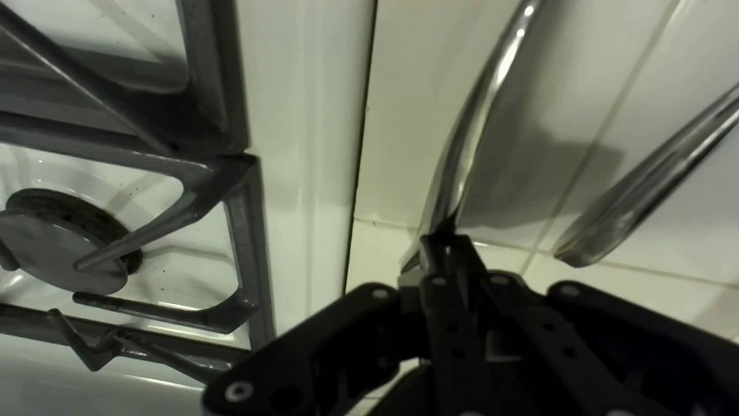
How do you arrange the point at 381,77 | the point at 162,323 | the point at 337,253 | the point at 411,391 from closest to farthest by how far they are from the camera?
1. the point at 411,391
2. the point at 381,77
3. the point at 337,253
4. the point at 162,323

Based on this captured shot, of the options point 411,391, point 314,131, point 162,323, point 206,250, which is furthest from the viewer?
point 162,323

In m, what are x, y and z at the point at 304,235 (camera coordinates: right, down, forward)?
(-0.034, 0.013, 0.215)

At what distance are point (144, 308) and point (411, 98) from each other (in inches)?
8.02

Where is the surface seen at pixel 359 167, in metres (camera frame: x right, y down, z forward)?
(-0.005, -0.018, 0.177)

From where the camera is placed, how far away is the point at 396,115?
0.152 metres

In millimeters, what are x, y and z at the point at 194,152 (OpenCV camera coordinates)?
(-67, -22, 160)

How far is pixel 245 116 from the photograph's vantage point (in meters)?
0.170

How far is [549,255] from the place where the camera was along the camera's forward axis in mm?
190

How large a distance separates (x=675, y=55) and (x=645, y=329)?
8.1 cm

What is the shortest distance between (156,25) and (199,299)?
0.221 m

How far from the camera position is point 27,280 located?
32.5 centimetres

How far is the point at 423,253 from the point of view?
0.159 metres

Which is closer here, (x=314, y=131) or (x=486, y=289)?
(x=486, y=289)

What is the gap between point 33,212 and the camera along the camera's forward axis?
0.242 meters

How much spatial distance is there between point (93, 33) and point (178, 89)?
6.1 centimetres

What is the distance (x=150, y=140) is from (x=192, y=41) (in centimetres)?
3.7

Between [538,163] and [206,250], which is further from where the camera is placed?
[206,250]

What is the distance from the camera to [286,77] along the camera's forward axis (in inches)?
6.03

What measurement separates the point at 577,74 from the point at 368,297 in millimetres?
95

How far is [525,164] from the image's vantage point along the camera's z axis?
15.8 cm

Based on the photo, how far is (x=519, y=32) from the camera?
0.412 ft

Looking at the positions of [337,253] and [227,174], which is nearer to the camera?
[227,174]
